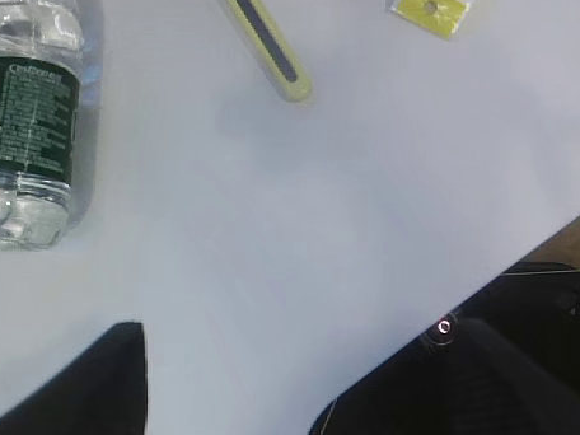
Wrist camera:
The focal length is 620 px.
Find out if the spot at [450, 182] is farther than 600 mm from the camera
No
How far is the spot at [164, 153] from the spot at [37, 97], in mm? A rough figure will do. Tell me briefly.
Roughly 73 mm.
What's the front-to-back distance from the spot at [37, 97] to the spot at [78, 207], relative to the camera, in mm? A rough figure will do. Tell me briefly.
Depth difference is 46 mm.
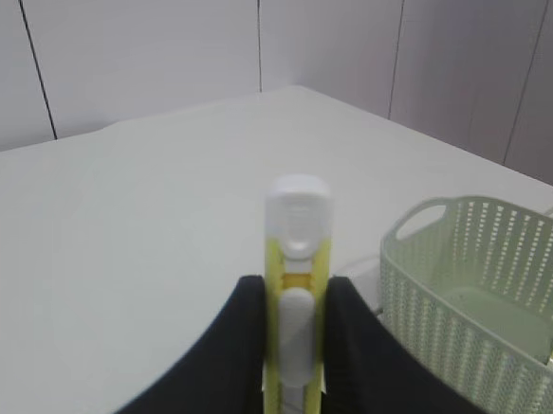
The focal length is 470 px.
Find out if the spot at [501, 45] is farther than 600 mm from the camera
Yes
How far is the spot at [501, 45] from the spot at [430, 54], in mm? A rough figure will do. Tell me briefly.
Roughly 303 mm.
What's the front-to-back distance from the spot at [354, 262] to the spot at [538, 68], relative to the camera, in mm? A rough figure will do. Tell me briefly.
Depth difference is 940 mm.
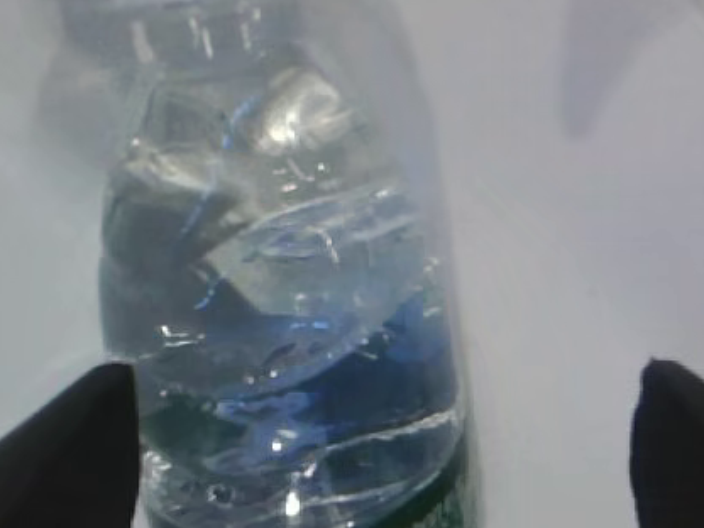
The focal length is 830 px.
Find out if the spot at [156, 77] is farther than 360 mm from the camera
No
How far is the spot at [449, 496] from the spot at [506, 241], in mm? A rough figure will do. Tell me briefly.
Roughly 57 mm.
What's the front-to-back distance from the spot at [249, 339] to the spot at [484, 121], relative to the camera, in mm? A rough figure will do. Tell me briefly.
Depth difference is 35 mm.
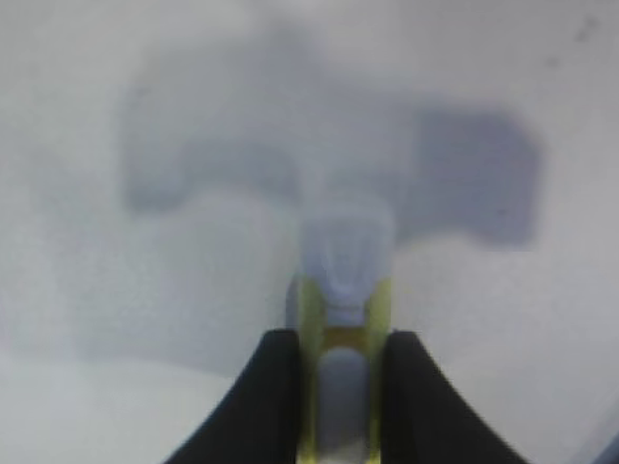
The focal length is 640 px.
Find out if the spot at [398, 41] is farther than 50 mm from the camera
Yes
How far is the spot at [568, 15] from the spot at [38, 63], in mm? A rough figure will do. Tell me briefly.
Roughly 88 mm.
